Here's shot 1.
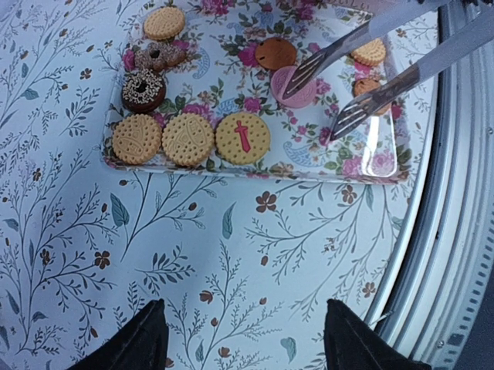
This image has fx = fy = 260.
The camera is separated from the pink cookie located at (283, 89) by 23.9 cm.
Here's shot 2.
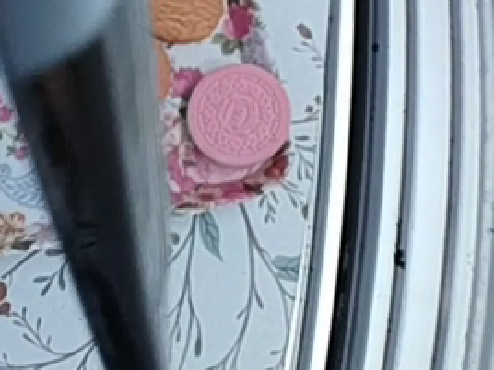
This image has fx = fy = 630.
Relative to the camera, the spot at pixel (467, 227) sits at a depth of 31.5 cm.
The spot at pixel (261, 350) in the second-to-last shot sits 20.5 cm from the camera.
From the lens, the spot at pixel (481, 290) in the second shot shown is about 31.4 cm away.
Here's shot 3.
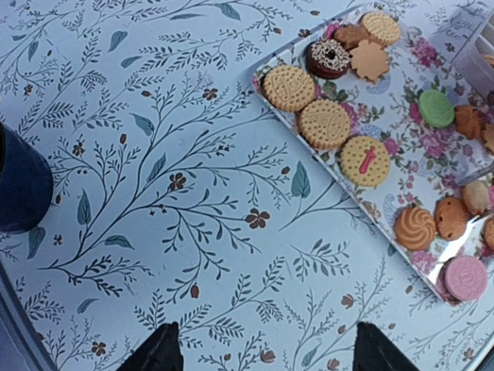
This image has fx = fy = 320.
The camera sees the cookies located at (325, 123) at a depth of 27.8 cm.
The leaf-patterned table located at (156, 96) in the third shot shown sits 29.6 cm from the camera.
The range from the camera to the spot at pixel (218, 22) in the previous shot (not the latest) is 28.1 cm.
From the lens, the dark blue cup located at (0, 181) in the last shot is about 18.6 cm away.
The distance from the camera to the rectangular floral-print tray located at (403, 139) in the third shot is 28.7 cm.
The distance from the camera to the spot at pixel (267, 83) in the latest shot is 28.5 cm.
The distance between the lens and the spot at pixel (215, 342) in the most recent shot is 24.0 cm.
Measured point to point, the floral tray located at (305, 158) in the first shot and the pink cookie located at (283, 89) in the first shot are 7.0 cm apart.
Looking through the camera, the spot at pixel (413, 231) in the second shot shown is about 30.6 cm away.
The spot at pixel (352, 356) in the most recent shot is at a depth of 23.8 cm.
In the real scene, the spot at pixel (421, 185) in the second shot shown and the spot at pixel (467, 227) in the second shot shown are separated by 3.6 cm, point to point.
